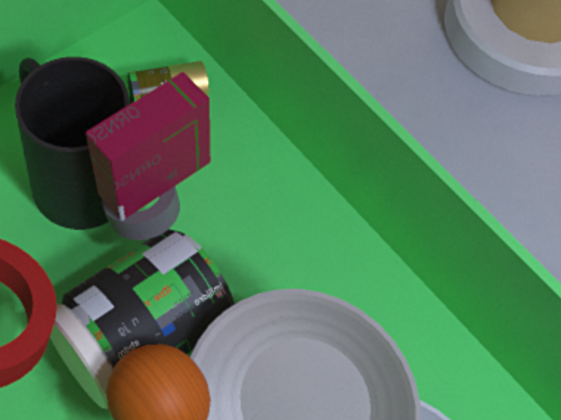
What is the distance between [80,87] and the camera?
0.70m

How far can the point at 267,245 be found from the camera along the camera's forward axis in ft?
2.47

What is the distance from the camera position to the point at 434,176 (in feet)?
2.19

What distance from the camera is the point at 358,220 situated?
77.4 cm

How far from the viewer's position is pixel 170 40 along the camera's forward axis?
83.5 cm

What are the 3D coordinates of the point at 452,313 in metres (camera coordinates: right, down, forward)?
(0.125, 0.077, 0.746)

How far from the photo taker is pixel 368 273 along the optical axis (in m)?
0.75

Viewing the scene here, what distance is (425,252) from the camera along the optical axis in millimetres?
729

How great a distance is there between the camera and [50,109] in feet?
2.35

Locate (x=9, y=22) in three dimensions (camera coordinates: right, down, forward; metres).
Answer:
(-0.209, -0.146, 0.741)

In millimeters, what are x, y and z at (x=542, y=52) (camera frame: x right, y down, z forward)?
(208, -126, 832)

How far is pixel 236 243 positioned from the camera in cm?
75.1
